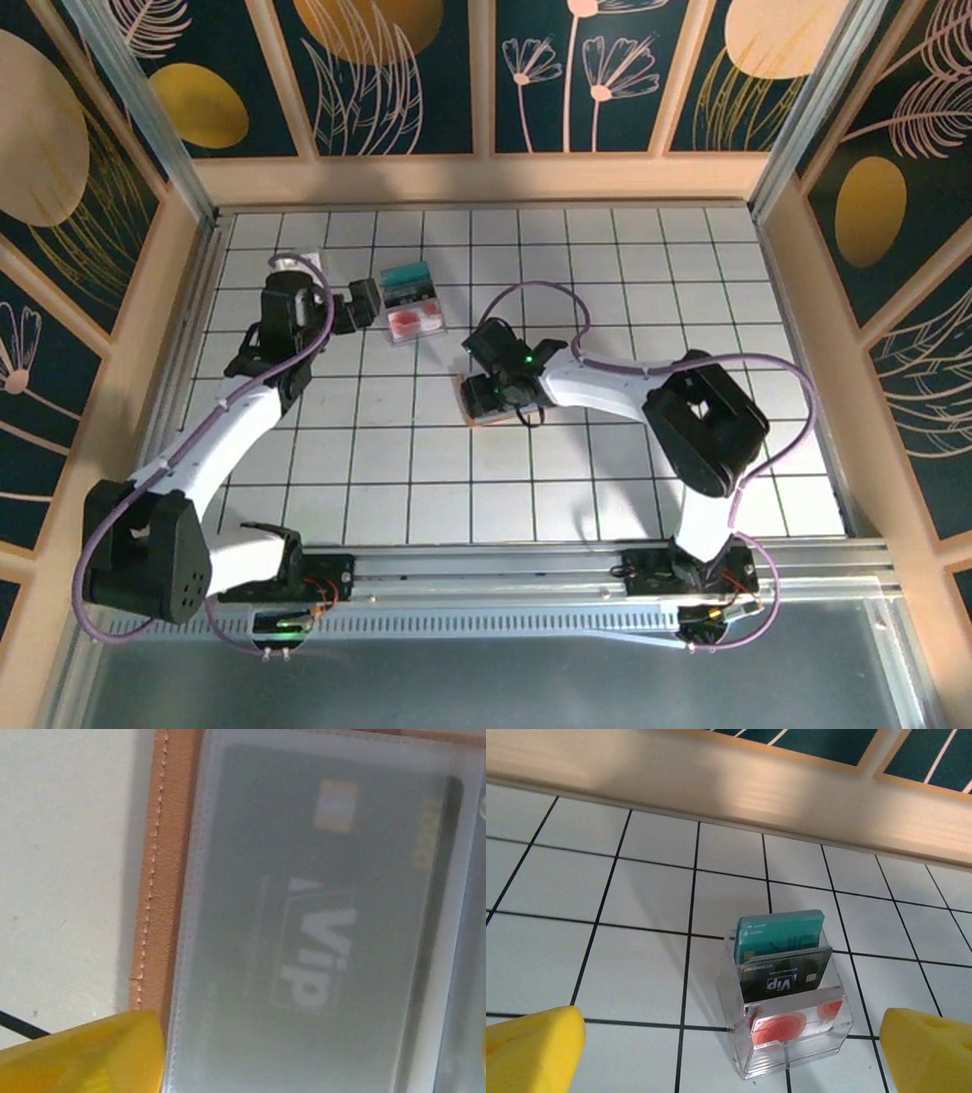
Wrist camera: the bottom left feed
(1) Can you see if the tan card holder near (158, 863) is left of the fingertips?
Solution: yes
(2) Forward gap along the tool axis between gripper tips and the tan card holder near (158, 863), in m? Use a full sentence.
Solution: Depth-wise, along the approach, the tan card holder near (158, 863) lies in front of the fingers by 0.039 m.
